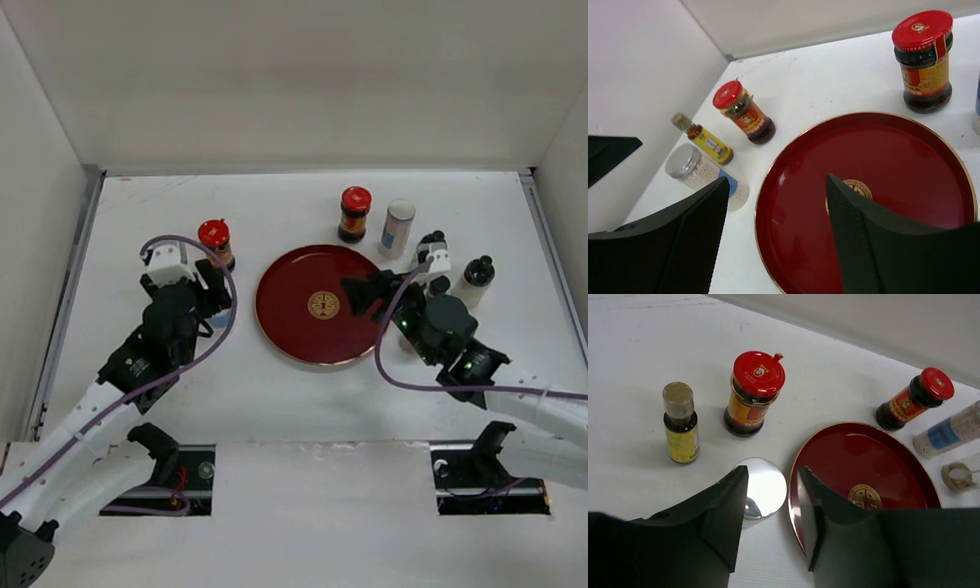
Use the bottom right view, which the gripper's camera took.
L/R of the small yellow-labelled bottle at 680,422 w.r.t. gripper: left
fingertip approach distance the small yellow-labelled bottle at 680,422: 10.1 centimetres
